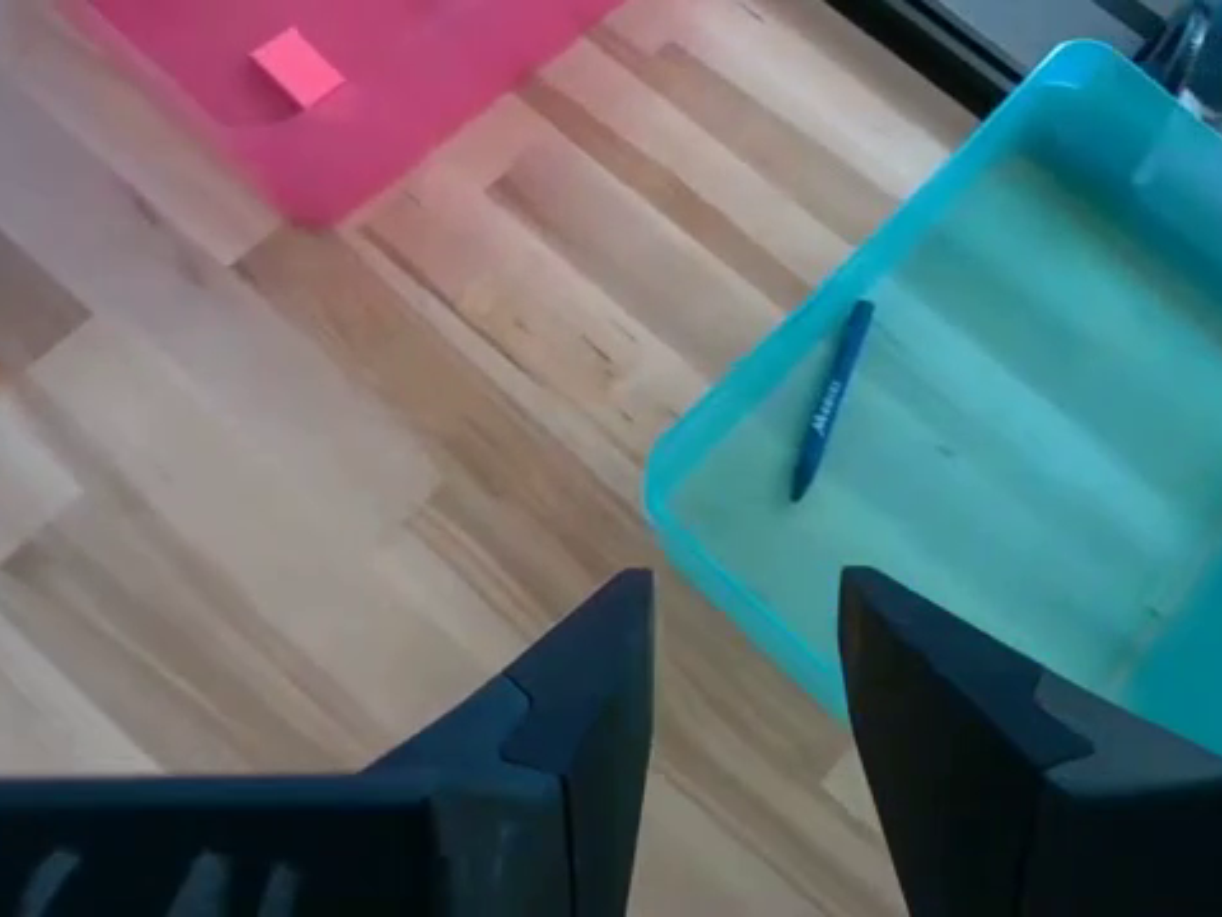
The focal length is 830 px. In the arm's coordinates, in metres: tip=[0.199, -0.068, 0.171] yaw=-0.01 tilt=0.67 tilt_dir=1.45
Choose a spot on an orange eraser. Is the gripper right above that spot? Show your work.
Orange eraser: at (288, 59)
Going straight down, the gripper lands at: (664, 674)
Gap right in the picture ≈ -0.157 m
Gap up in the picture ≈ 0.239 m
Picture right, in the arm's axes = (cos(yaw), sin(yaw)) = (cos(-0.01), sin(-0.01)) = (1.000, -0.010)
Picture up, in the arm's axes = (-sin(yaw), cos(yaw)) = (0.010, 1.000)
Move = gap right · picture right + gap up · picture up = -0.157 · (1.000, -0.010) + 0.239 · (0.010, 1.000) = (-0.155, 0.241) m
Goal = tip + move = (0.199, -0.068) + (-0.155, 0.241) = (0.044, 0.173) m
Length of the move = √((-0.155)² + 0.241²) = 0.287 m
Lined up (within 0.02 m)? 0.287 ≥ 0.02, so no
